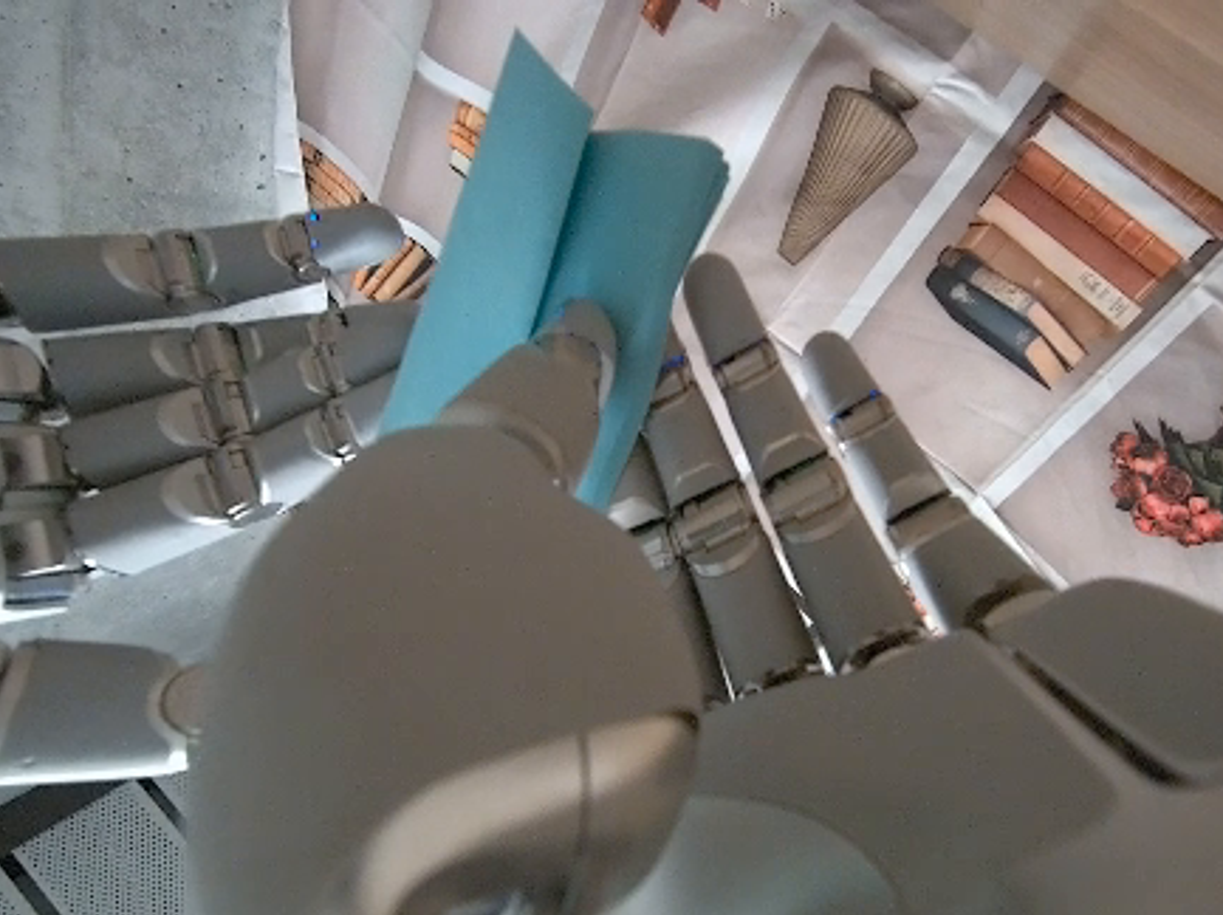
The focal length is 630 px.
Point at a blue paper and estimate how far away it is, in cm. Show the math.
Pixel: (586, 207)
Edge pixels: (449, 234), (668, 309)
Size in pixels = sqrt((668 - 449)^2 + (309 - 234)^2) = 231 px
Actual size: about 4.6 cm
Depth = focal length * actual size / size in pixels = 630 * 4.6 / 231 = 12.5 cm
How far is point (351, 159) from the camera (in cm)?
70.9
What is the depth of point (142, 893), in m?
1.089
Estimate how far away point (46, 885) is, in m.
1.045
